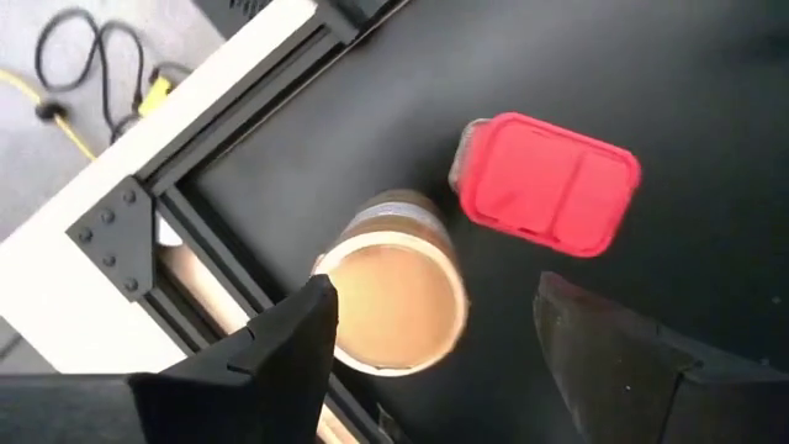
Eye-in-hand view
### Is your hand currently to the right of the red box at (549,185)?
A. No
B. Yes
A

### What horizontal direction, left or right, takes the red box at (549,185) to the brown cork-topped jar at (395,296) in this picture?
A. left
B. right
A

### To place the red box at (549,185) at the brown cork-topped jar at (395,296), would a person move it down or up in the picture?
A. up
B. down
B

